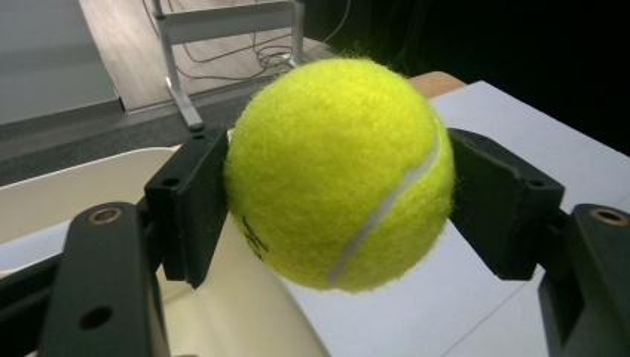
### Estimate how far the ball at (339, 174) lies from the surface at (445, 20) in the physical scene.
About 63.4 inches

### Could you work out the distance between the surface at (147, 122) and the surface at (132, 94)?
About 12.2 inches

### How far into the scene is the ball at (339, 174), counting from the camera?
About 3.1 inches

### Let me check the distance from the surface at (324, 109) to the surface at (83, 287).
About 2.4 inches

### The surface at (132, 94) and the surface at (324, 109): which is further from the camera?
The surface at (132, 94)

